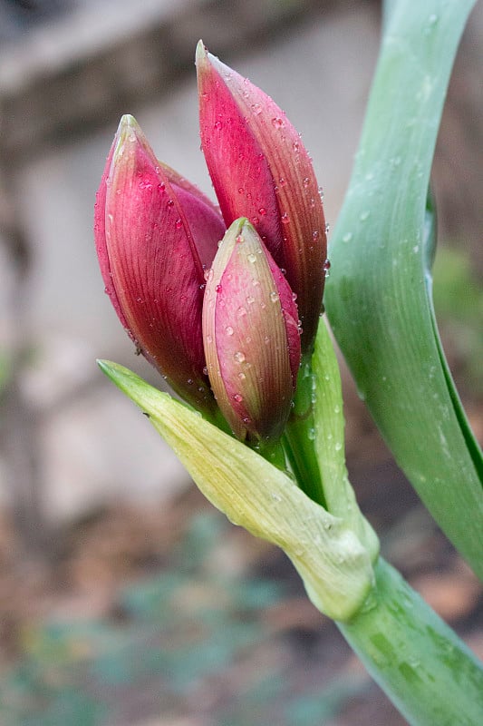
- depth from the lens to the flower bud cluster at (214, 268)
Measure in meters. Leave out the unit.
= 0.306
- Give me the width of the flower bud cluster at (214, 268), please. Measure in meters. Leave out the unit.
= 0.058
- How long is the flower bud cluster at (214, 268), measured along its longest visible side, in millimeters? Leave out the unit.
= 102
